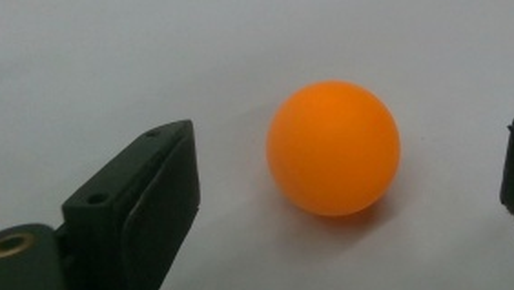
Input: How broad is the orange ball at pixel (334, 139), in cm? Digits only.
Output: 3.7
Input: Need depth of the orange ball at pixel (334, 139) from the camera. Use cm. Digits only.
Output: 10.5
